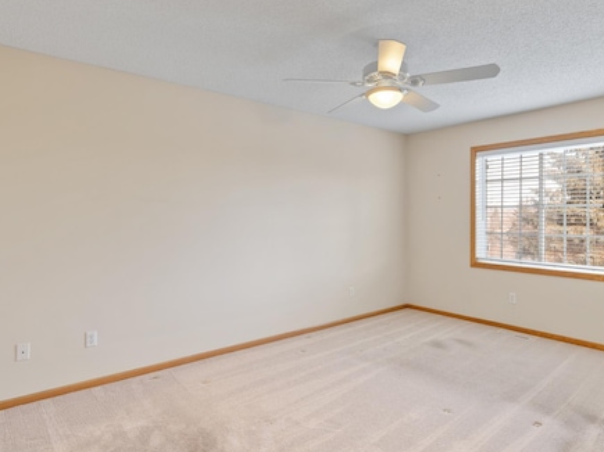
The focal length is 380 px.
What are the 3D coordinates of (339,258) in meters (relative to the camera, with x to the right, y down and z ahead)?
(0.47, 0.41, 4.66)

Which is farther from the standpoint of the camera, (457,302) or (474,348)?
(457,302)

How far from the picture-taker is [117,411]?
2616 millimetres

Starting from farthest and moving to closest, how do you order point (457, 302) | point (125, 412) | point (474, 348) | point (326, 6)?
1. point (457, 302)
2. point (474, 348)
3. point (125, 412)
4. point (326, 6)

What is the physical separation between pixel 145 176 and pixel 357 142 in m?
2.65

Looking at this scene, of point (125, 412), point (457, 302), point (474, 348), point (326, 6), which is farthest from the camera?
point (457, 302)

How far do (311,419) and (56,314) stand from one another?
6.58 ft

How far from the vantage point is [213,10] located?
2245mm

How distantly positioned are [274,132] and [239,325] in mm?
2012

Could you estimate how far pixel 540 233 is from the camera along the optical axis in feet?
14.1

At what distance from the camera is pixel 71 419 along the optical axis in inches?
99.0

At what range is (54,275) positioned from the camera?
9.46 ft

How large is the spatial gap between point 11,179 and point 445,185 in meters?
4.47

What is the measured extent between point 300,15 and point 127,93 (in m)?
1.69

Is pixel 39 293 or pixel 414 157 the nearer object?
pixel 39 293

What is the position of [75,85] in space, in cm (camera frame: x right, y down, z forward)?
(-167, -104, 299)

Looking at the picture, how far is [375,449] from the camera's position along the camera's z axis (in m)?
2.10

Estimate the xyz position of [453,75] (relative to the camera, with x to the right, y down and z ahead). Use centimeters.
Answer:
(91, -89, 228)

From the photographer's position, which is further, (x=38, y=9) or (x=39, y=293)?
(x=39, y=293)

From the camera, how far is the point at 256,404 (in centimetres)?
266

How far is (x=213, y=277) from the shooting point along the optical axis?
3.63 m

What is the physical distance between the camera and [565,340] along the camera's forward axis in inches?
151

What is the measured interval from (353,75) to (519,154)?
2545 mm
